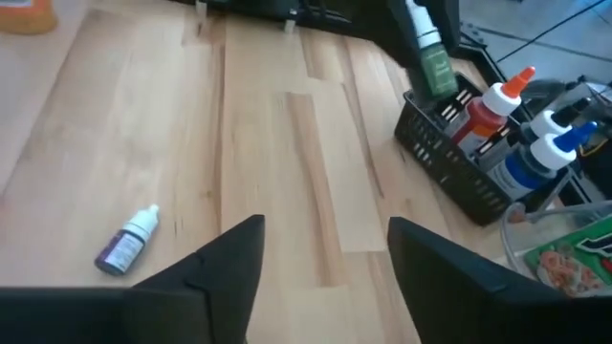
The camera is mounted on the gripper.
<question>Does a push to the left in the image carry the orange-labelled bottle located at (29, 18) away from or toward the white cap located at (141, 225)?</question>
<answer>away from</answer>
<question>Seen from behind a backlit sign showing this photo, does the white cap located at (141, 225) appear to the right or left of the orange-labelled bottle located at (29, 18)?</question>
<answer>left</answer>
